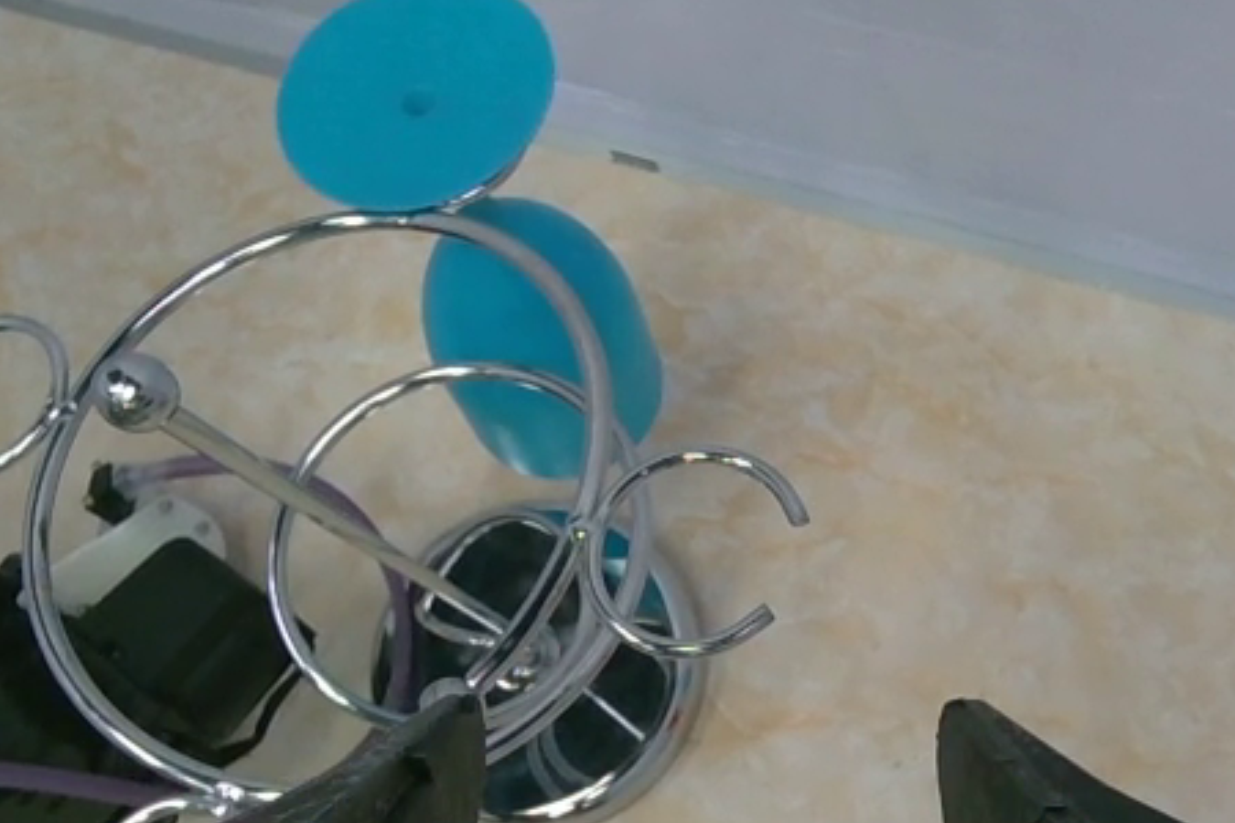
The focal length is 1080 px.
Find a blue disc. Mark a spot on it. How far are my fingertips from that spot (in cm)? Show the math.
Where the fingertips would meet: pixel (711, 712), depth: about 14.9 cm
Blue disc: pixel (418, 89), depth: about 28.0 cm
Forward = object depth - fingertip depth = 28.0 - 14.9 = 13.1 cm
Right of the fingertips: about -8.0 cm
Down from the fingertips: about -14.5 cm
Straight-line distance = sqrt(forward^2 + right^2 + down^2) = sqrt(13.1^2 + (-8.0)^2 + (-14.5)^2) = 21.1 cm
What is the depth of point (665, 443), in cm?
50.1
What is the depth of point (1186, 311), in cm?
49.7
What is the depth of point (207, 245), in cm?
55.8
